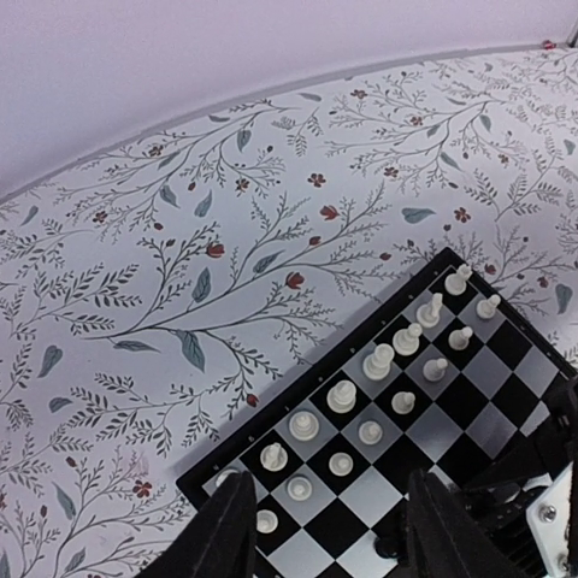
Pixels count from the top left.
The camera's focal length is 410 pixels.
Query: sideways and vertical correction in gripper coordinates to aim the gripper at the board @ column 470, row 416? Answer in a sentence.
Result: Shift 9.9 centimeters to the right and 11.8 centimeters down.
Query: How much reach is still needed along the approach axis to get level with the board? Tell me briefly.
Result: 14.6 centimeters forward.
